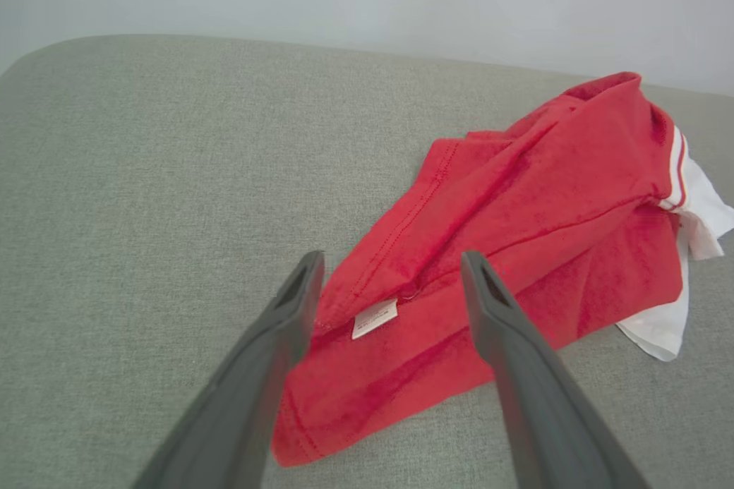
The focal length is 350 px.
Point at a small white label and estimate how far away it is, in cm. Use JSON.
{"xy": [375, 316], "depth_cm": 17.8}
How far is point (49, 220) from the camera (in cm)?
20.5
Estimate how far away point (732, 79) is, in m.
0.614
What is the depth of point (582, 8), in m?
0.488
